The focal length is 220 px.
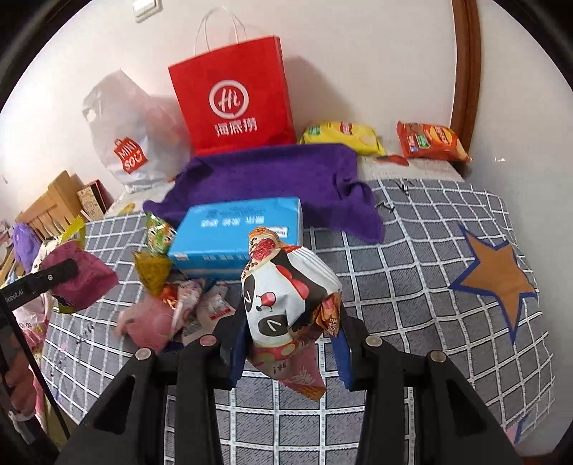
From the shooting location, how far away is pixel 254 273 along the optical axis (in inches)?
3.67

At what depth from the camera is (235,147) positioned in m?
0.444

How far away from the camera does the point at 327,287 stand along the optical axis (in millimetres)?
92

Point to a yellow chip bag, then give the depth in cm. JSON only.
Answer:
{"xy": [340, 137], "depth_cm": 42.5}

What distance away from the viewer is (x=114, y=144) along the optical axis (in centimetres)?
36.4

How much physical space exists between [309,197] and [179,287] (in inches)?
9.10

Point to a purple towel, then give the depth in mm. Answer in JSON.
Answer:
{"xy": [271, 178], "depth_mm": 400}

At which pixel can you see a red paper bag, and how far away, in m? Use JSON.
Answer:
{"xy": [235, 96], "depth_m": 0.354}

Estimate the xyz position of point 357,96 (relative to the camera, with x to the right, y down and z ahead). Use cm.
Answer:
(16.5, -36.4, 43.8)

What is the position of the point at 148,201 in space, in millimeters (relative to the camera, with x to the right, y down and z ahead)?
(-260, -77, 338)

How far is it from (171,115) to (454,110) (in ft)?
2.482

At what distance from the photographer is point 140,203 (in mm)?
434

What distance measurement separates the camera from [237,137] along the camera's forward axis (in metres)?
0.426

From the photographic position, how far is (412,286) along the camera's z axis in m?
0.225

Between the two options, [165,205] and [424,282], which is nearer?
[424,282]

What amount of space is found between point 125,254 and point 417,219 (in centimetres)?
49.4

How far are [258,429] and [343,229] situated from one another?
0.261m

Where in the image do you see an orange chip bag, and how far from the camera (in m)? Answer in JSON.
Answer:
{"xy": [432, 141], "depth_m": 0.403}

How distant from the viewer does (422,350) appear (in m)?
0.172

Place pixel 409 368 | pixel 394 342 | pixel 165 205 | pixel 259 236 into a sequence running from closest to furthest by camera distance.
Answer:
pixel 409 368
pixel 259 236
pixel 394 342
pixel 165 205

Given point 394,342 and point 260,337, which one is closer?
point 260,337

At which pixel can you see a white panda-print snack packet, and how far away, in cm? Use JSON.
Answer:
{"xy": [282, 290], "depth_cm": 8.7}
